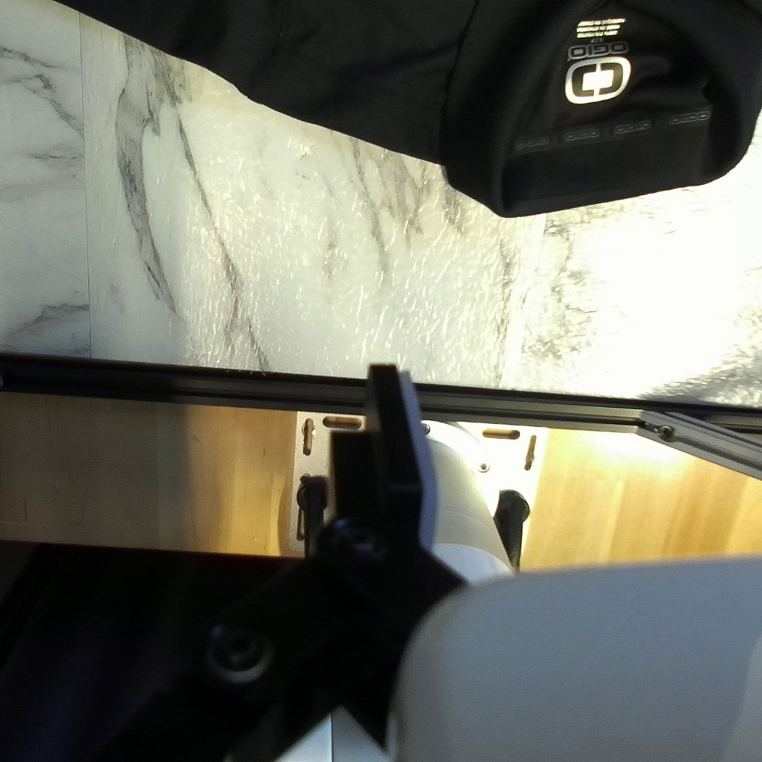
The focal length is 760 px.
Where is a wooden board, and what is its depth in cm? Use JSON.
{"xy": [57, 469], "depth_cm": 59.5}
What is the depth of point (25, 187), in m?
0.507
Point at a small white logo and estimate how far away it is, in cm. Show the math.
Location: (598, 75)
Endpoints: (565, 83), (630, 76)
Span in pixels = √((630 - 565)² + (83 - 76)²) = 65 px
Physical span ≈ 3.9 cm
Depth = focal length × physical span / span in pixels = 760 × 3.9 / 65 = 45.6 cm
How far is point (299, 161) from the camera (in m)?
0.497
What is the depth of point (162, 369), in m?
0.554
